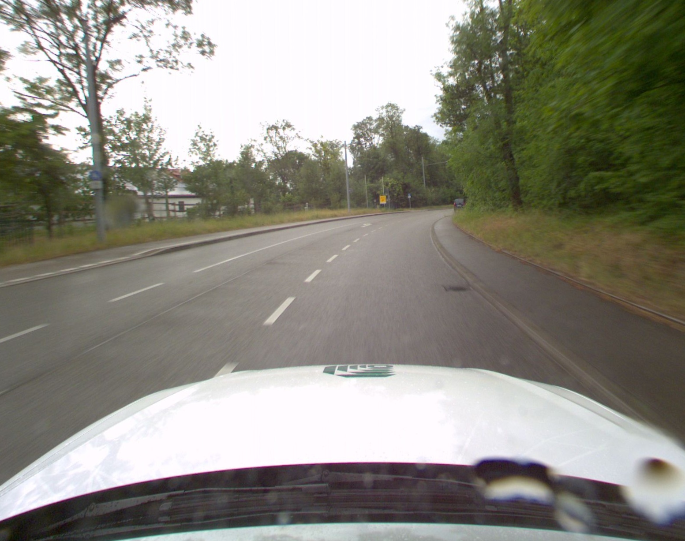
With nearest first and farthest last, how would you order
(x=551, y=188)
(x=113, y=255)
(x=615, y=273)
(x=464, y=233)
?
(x=615, y=273), (x=551, y=188), (x=113, y=255), (x=464, y=233)

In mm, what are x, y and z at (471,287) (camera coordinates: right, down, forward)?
(2359, 268, 7892)

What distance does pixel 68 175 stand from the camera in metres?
17.4

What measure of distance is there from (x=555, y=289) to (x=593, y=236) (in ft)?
8.14

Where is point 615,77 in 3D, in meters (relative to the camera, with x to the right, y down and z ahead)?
(3.24, -2.24, 4.70)

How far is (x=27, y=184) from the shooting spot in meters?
14.1

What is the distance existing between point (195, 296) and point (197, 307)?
31.4 inches

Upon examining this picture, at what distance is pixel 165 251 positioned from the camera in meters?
14.4

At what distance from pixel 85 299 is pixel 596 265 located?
8187 millimetres

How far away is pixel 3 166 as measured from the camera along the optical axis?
43.3 ft

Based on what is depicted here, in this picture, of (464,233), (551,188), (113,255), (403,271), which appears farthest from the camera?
(464,233)

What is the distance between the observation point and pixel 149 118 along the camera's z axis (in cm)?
2712

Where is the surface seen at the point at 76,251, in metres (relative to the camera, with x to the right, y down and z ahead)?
(-9.13, -0.72, 15.04)

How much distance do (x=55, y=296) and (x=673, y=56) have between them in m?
9.55

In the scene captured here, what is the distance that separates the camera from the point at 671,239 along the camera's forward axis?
22.3 ft

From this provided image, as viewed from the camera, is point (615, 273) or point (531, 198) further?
point (531, 198)

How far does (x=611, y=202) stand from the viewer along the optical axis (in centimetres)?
931

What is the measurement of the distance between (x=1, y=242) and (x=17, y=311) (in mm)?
12134

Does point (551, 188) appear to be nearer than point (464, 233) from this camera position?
Yes

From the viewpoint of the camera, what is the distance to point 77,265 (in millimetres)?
11543

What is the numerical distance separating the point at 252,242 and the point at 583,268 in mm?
12839

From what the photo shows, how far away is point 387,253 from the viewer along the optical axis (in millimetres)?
12851
